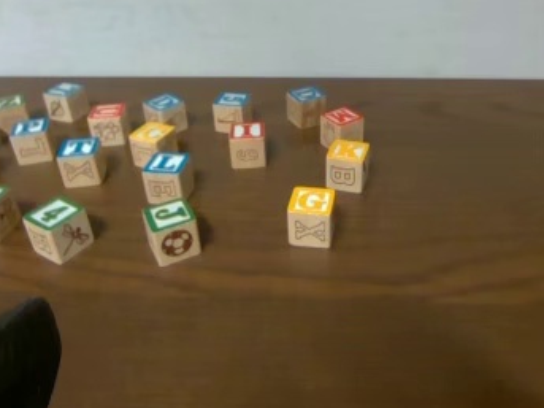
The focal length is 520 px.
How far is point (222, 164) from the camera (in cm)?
45.5
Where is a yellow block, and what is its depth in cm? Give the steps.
Pixel: (310, 202)
Edges: (290, 198), (333, 202)
Size in pixels = √((333 - 290)² + (202 - 198)²) = 43 px
Real size ≈ 3.0 cm
Distance from the camera = focal length × real size / size in pixels = 520 × 3.0 / 43 = 36.3 cm
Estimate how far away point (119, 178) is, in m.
0.44
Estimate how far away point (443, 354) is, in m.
0.28
